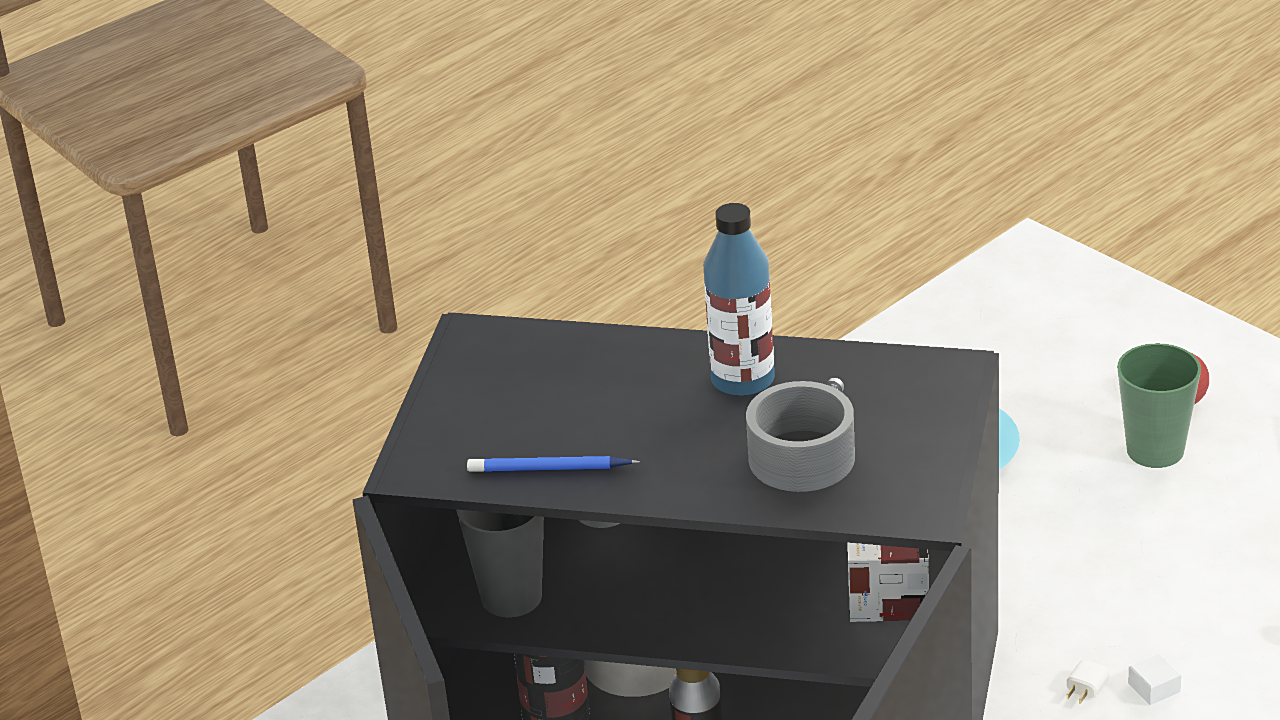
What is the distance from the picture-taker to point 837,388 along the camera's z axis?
264.6 centimetres

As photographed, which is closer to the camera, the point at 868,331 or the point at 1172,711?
the point at 1172,711

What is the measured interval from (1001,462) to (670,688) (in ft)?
1.689

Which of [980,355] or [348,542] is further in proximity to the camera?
[348,542]

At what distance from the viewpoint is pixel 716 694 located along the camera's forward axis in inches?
107.09

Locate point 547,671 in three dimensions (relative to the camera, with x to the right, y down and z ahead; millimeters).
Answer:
(-83, 281, 2722)

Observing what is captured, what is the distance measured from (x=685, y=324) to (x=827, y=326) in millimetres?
219

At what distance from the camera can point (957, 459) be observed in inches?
101.16

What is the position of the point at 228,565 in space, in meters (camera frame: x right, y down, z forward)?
(-0.582, 0.291, 4.274)

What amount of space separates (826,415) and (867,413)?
50 mm

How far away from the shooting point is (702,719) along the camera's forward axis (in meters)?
2.724

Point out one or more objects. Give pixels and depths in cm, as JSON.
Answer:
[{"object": "block", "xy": [1154, 679], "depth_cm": 278.1}, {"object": "charger", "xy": [1087, 680], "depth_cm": 279.2}]

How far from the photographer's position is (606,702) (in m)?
2.827

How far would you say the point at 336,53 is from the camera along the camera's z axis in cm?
449.0

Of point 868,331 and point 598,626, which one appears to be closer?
point 598,626

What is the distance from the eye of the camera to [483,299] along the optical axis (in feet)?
15.601

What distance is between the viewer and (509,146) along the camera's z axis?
5.110m

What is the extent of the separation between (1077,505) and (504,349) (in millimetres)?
647
